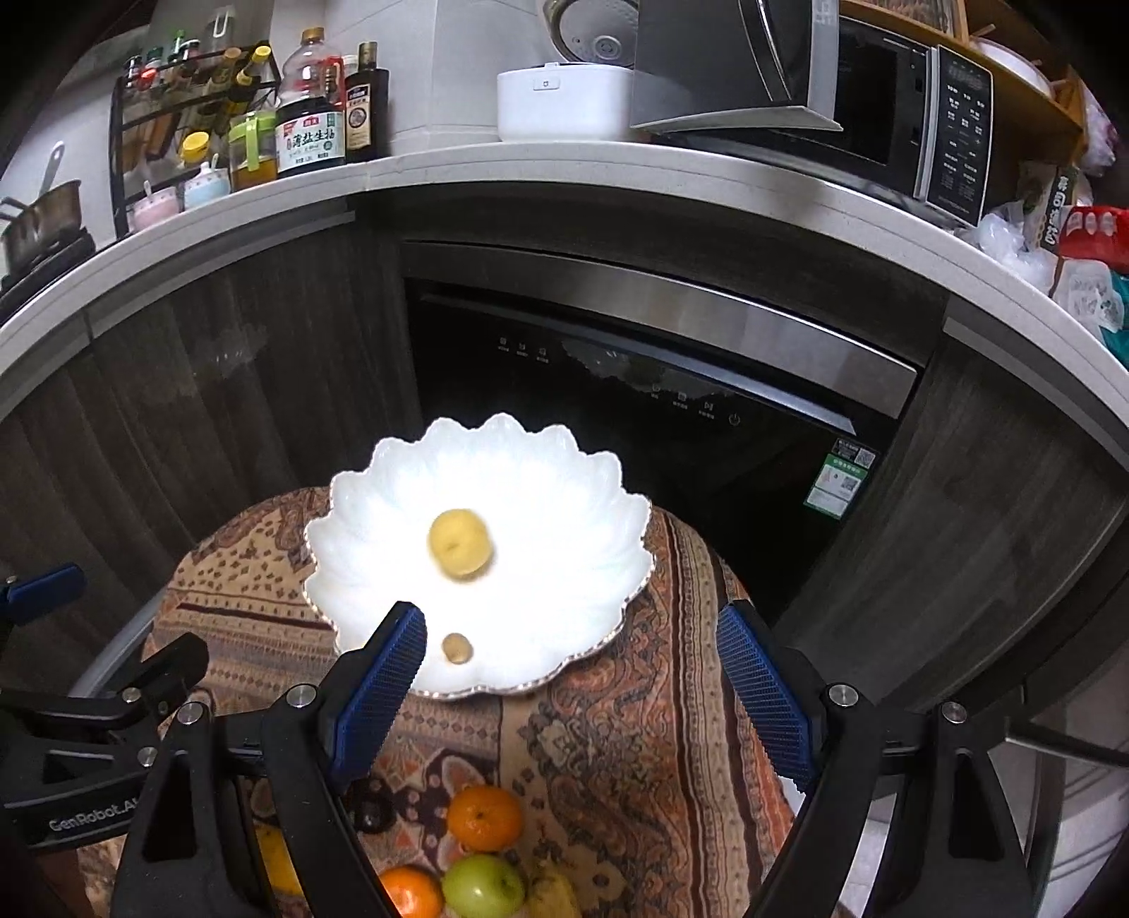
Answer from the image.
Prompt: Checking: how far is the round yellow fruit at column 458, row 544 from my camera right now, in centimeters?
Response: 34.2 centimeters.

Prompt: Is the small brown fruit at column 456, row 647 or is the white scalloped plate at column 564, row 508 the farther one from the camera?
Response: The white scalloped plate.

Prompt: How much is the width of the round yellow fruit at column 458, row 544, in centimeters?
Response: 5.1 centimeters.

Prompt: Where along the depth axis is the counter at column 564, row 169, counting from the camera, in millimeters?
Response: 298 millimeters.

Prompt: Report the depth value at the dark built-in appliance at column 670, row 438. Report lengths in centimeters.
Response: 44.6 centimeters.

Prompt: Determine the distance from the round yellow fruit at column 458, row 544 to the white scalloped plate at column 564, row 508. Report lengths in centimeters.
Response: 10.8 centimeters.

